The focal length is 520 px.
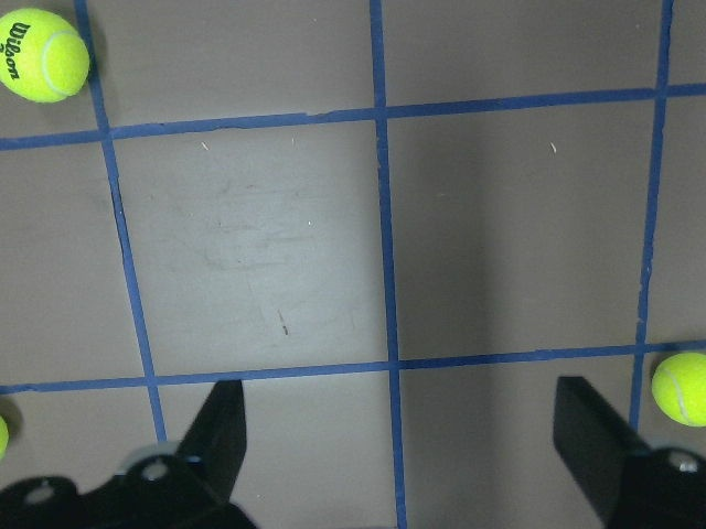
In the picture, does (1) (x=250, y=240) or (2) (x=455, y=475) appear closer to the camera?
(1) (x=250, y=240)

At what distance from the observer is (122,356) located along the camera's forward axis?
19.66 inches

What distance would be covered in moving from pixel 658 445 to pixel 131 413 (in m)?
0.535

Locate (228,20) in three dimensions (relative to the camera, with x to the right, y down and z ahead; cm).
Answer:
(-10.9, -19.9, 42.2)

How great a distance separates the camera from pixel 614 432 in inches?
4.42

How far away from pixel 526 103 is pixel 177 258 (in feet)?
1.113

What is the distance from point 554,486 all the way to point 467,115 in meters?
0.391

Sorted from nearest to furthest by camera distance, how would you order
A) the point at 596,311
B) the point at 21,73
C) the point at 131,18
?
the point at 21,73 < the point at 131,18 < the point at 596,311

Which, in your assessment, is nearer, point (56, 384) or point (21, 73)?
point (21, 73)

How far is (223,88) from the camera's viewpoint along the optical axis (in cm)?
43.5

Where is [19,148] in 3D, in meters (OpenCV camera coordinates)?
(-0.299, -0.100, 0.447)

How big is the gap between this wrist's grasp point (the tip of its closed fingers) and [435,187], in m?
0.322

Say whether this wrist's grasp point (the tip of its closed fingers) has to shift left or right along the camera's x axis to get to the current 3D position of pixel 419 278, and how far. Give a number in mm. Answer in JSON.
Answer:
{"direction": "right", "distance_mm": 42}

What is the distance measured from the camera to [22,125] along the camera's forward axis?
0.442 metres

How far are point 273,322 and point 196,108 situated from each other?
20.3 cm

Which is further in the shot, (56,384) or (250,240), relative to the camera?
(56,384)

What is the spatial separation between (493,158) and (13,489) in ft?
1.386

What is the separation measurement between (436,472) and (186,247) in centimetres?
33.8

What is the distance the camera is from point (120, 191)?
1.501ft

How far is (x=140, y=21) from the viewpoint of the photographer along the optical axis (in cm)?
42.1

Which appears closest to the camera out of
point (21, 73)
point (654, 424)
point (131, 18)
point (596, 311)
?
point (21, 73)

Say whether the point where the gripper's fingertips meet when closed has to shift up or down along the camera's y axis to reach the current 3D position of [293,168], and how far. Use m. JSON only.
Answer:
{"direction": "up", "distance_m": 0.122}

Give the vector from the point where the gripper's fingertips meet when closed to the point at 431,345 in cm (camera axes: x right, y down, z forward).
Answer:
(5.6, 4.1, 33.8)

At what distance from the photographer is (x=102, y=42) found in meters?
0.425

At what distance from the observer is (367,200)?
0.461 m

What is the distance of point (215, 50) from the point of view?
0.427 metres

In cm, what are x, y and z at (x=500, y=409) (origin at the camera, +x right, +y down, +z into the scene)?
(13.8, 14.7, 51.6)
